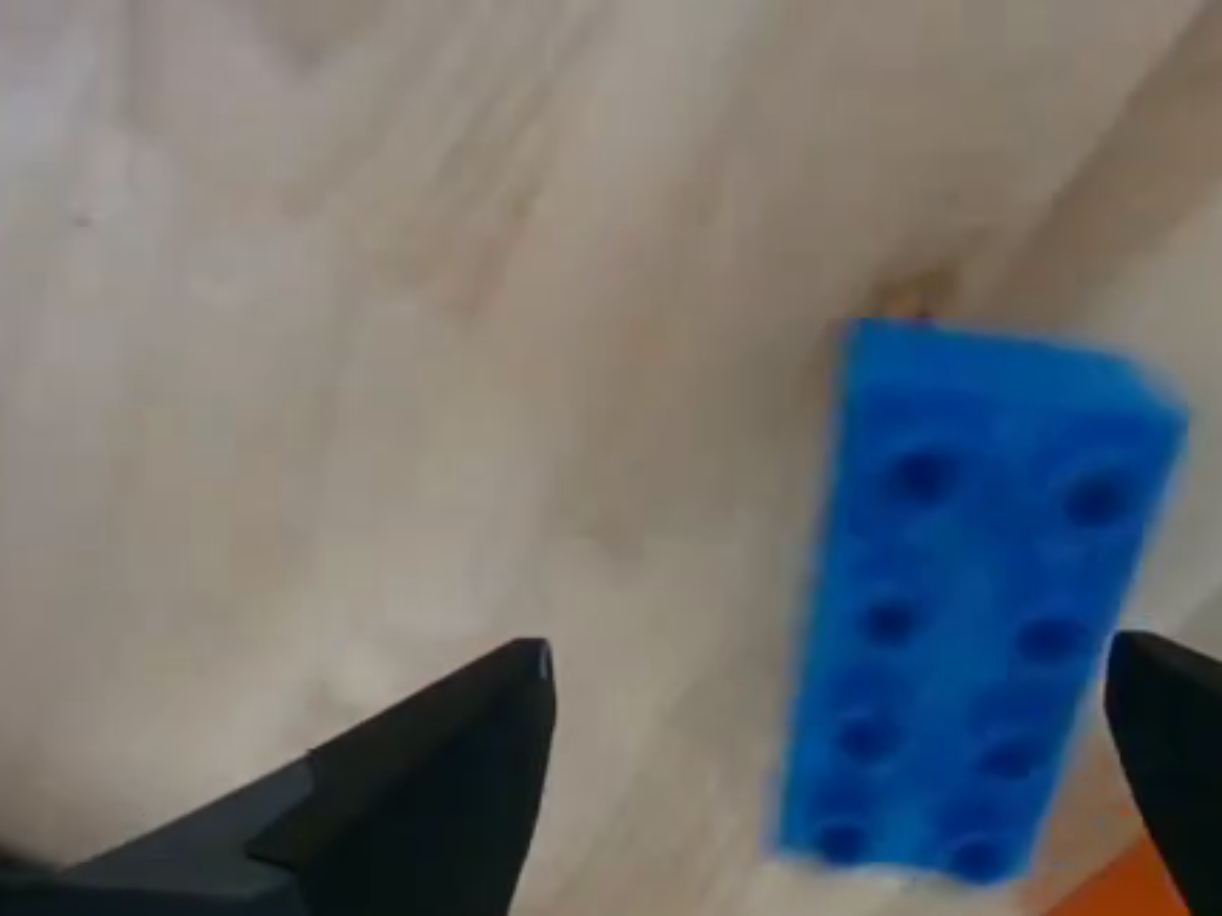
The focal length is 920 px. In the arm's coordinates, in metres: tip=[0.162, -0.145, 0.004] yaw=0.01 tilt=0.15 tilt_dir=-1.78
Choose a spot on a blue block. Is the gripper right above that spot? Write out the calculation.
Blue block: at (979, 625)
Going straight down, the gripper lands at: (826, 679)
Error right in the image ≈ 0.015 m
Error up in the image ≈ 0.013 m
Image right, in the arm's axes = (cos(yaw), sin(yaw)) = (cos(0.01), sin(0.01)) = (1.000, 0.010)
Image up, in the arm's axes = (-sin(yaw), cos(yaw)) = (-0.010, 1.000)
Move = error right × image right + error up × image up = 0.015 × (1.000, 0.010) + 0.013 × (-0.010, 1.000) = (0.015, 0.013) m
New position = tip + move = (0.162, -0.145) + (0.015, 0.013) = (0.177, -0.132) m
Length of the move = √(0.015² + 0.013²) = 0.01985 m
Lined up (within 0.02 m)? 0.01985 < 0.02, so yes
